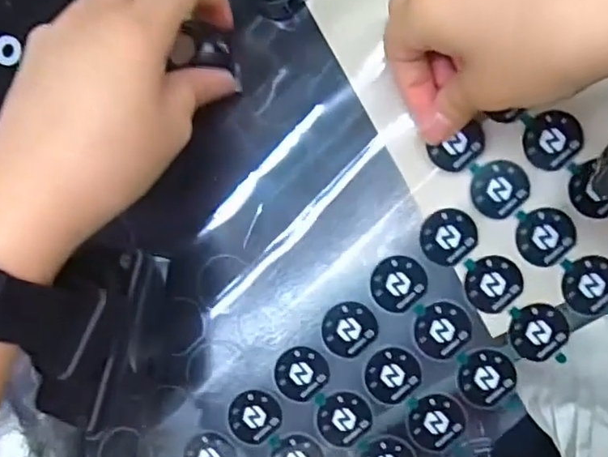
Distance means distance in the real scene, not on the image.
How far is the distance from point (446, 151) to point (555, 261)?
65 millimetres

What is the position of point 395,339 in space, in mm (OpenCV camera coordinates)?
(40, 48, 252)

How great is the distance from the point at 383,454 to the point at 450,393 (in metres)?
0.040

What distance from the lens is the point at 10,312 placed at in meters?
0.197

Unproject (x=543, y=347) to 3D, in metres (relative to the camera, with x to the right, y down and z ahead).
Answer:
(0.100, 0.050, 0.240)

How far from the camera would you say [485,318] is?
245mm

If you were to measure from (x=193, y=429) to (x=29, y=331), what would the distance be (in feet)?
0.303

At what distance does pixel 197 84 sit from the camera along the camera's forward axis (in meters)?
0.255

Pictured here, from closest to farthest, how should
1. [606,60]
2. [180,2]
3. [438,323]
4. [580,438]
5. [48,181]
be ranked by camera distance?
[606,60]
[48,181]
[180,2]
[438,323]
[580,438]

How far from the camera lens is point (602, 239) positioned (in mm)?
236

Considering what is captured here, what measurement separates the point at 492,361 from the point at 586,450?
0.340 ft

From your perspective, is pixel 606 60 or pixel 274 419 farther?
pixel 274 419

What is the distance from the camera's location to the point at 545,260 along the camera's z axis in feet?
0.790

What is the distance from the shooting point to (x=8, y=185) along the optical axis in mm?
200

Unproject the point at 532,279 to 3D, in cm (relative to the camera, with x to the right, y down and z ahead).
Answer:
(9.6, 2.2, 24.2)

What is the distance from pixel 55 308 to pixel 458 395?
0.163m

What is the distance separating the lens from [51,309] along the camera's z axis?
0.701 feet

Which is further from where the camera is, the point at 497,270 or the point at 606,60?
the point at 497,270

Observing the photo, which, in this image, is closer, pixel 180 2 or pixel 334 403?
pixel 180 2

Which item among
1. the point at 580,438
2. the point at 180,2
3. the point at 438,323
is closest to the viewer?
the point at 180,2

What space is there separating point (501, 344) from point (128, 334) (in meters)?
0.151

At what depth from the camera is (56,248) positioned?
20.2 centimetres

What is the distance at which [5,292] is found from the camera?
192mm
